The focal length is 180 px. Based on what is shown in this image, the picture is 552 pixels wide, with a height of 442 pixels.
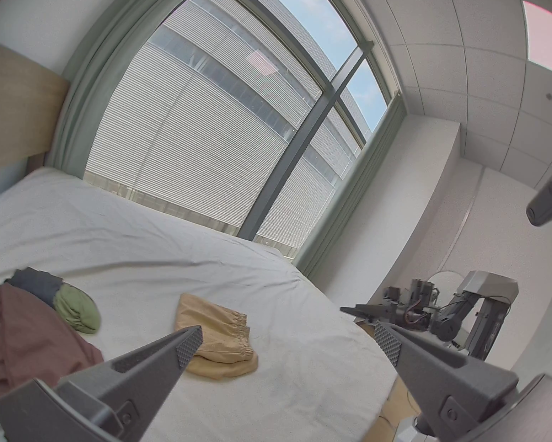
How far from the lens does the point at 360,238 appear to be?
2057mm

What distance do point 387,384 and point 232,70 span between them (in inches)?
82.59

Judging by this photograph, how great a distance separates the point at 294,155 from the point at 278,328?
4.515ft

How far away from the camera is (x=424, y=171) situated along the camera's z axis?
5.853 ft

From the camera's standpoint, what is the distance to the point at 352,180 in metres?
1.985

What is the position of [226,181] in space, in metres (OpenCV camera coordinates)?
(-0.394, -0.319, 1.452)

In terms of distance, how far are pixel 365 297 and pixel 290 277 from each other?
1.099m

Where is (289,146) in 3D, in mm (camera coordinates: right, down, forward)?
(121, -689, 1648)

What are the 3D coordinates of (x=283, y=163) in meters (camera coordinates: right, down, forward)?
(0.062, -0.517, 1.632)

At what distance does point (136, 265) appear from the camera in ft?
1.788

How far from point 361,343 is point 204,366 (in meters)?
0.880

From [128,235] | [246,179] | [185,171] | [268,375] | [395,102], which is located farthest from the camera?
[395,102]

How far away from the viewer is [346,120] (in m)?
1.860

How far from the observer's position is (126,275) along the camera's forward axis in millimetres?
478

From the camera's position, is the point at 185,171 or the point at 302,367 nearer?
the point at 302,367

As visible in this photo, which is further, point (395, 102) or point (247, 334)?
point (395, 102)

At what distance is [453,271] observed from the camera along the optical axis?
1.736m

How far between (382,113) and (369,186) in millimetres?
1109

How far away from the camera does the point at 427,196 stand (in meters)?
1.697

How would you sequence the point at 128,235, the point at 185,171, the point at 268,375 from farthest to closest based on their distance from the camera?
the point at 185,171 > the point at 128,235 > the point at 268,375

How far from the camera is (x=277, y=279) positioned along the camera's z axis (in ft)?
3.765

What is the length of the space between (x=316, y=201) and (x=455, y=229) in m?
2.032
